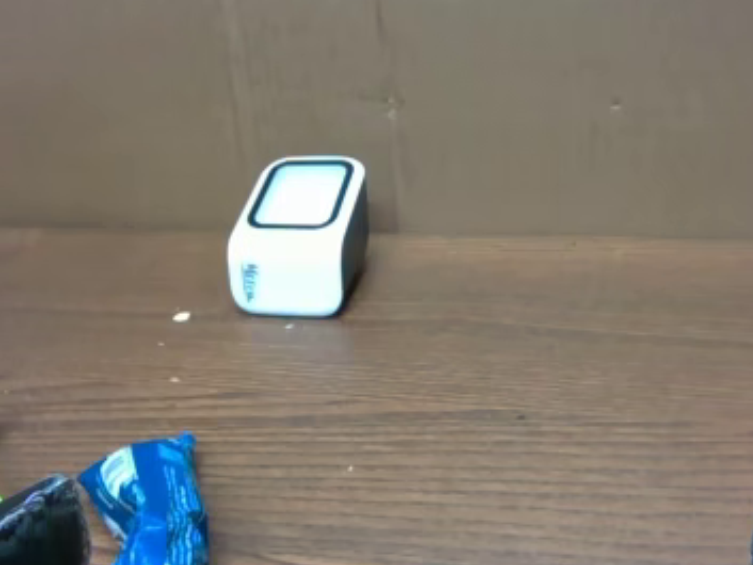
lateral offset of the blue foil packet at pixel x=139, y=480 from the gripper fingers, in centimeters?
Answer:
left by 12.6
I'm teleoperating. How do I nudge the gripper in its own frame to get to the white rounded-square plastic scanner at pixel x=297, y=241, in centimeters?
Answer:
left by 9.1, down by 12.9, forward by 40.1
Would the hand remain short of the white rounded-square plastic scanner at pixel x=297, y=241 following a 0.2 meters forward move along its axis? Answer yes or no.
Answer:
yes
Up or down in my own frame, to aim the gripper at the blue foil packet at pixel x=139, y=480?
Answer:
down
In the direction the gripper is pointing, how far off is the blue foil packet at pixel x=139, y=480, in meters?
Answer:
0.169
